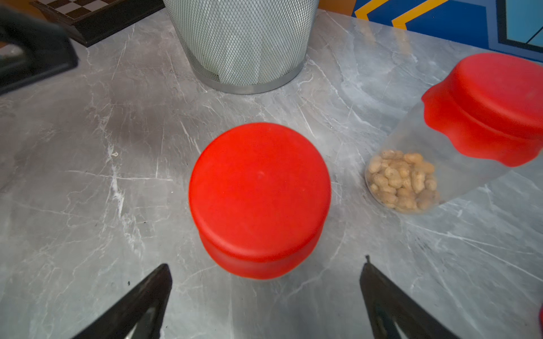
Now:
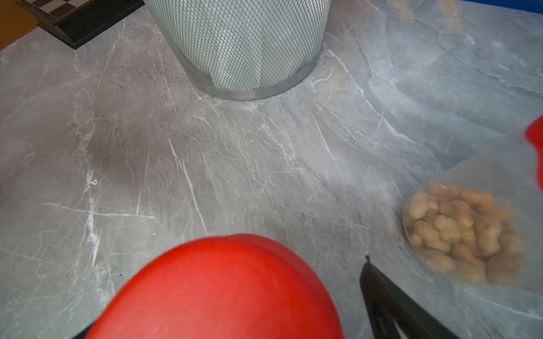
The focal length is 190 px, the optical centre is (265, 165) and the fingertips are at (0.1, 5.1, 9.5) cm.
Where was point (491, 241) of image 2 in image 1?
[420, 182]
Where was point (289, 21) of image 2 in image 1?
[282, 32]
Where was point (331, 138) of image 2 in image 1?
[313, 123]
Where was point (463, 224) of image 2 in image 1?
[403, 173]
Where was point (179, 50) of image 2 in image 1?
[189, 51]
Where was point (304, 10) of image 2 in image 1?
[293, 26]
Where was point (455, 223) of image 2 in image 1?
[397, 171]
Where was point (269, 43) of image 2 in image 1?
[267, 48]
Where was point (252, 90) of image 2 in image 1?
[251, 85]
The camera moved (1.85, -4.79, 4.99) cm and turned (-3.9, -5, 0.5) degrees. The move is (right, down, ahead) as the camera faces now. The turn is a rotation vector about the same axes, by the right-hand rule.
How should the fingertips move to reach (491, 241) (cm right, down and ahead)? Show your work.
Match in image 1: (420, 182)
Lens distortion: small
Corrected for the turn = (420, 182) rotated by (3.9, 5, -0.5) degrees = (449, 168)
Shift in y = 168 - 241 = -73 px
Pixels from centre = 168 - 165 = 3 px
Depth = (focal length * move down - pixels from centre * move ahead) / shift = (190 * (-4.79) - 3 * 4.99) / (-73) = (-910.1 - 14.97) / (-73) = -925.07 / (-73) = 12.7 cm
Right of the camera ≈ 15.1 cm
Down from the camera ≈ 4.7 cm
From the fingertips = (right, down, depth) - fingertips = (15.1, 4.7, 12.7) - (0.1, 5.1, 9.5) = (15.0, -0.4, 3.2) cm
Between the fingers? no
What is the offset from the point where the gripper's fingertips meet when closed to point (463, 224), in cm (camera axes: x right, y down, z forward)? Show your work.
Match in image 1: (403, 173)
Lens distortion: small
Corrected for the turn = (403, 173) rotated by (3.9, 5, -0.5) degrees = (430, 159)
Shift in y = 159 - 224 = -65 px
Pixels from centre = 159 - 165 = -6 px
Depth = (focal length * move down - pixels from centre * move ahead) / shift = (190 * (-4.79) - (-6) * 4.99) / (-65) = (-910.1 - (-29.94)) / (-65) = -880.16 / (-65) = 13.5 cm
Right of the camera ≈ 14.1 cm
Down from the camera ≈ 3.9 cm
From the fingertips = (right, down, depth) - fingertips = (14.1, 3.9, 13.5) - (0.1, 5.1, 9.5) = (14.0, -1.2, 4.0) cm
Between the fingers? no
